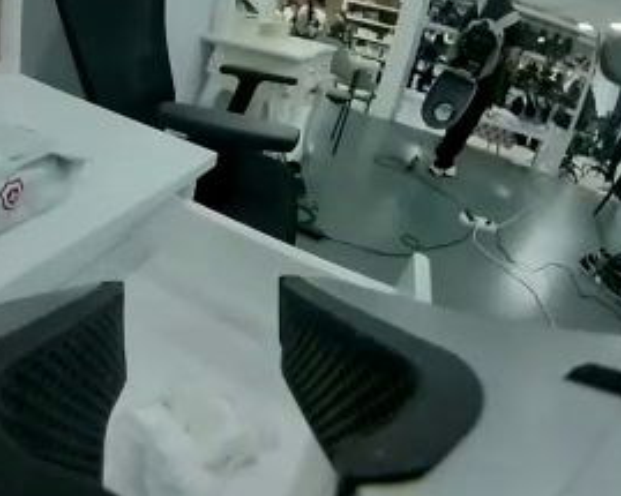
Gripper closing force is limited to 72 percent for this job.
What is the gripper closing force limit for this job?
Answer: The gripper closing force is limited to 72 percent.
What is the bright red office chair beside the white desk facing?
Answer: The office chair beside the desk is black, not red, and which way it faces isn't clear.
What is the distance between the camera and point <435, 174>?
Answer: Around 2812 mm.
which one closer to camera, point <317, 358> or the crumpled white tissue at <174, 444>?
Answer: Point <317, 358>.
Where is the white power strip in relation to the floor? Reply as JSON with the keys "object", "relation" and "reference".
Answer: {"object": "white power strip", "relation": "on", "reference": "floor"}
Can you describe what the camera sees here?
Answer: Two black ribbed gripper fingers reach toward an open white drawer with something crumpled and white inside. A black office chair stands by a white desk, and cables run across a grey floor. In the background, a person stands near shelves full of items.
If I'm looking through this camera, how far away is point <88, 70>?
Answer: Around 512 mm.
